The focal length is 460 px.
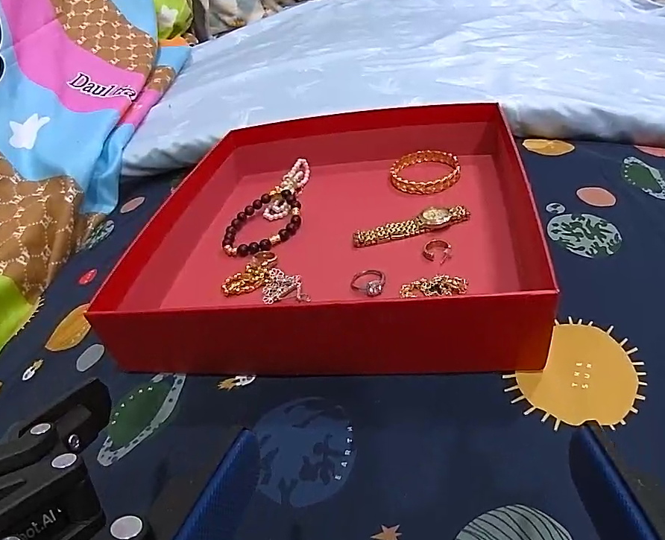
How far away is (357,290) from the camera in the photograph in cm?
27.2

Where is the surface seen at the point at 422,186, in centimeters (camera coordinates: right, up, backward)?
(6.6, 6.3, -34.0)

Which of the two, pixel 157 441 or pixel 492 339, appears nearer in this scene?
pixel 492 339

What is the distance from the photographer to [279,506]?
0.581 feet

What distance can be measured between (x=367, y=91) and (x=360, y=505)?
40.3cm

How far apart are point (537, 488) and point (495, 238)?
0.169 meters

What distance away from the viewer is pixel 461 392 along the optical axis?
200 millimetres

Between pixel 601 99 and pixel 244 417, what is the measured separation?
0.417m

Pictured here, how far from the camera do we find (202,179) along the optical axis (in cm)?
36.2

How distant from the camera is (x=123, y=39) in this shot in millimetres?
633

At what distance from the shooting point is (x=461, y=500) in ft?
0.529

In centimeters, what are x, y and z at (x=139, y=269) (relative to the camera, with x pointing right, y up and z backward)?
(-12.6, 0.3, -28.0)

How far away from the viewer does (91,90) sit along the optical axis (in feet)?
1.816

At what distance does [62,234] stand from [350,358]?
1.155 ft

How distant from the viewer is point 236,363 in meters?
0.231

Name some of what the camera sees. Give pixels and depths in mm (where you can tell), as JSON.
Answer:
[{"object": "red shallow box", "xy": [323, 337], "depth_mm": 205}, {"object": "gold watch", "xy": [413, 226], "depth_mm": 305}, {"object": "light blue pillow", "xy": [525, 57], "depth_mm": 505}, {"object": "gold bangle", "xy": [424, 170]}, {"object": "silver ring", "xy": [370, 282]}, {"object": "dark bead bracelet", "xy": [256, 232]}]

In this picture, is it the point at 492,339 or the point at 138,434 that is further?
the point at 138,434

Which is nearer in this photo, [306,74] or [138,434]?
[138,434]
